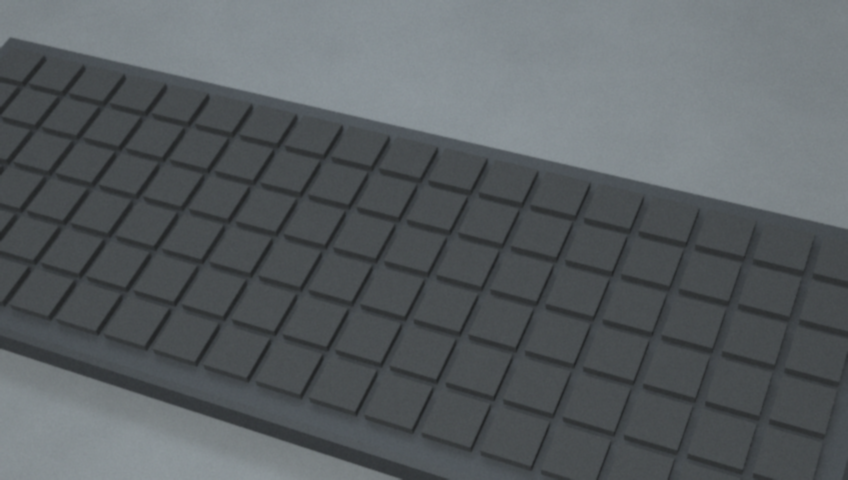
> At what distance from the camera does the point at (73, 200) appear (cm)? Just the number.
47.2
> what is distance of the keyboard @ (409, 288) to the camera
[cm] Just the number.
43.0
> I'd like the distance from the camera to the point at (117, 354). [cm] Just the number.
43.0
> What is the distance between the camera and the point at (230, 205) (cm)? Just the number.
46.3
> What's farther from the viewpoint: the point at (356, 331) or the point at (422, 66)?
point at (422, 66)
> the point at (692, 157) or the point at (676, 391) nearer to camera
point at (676, 391)
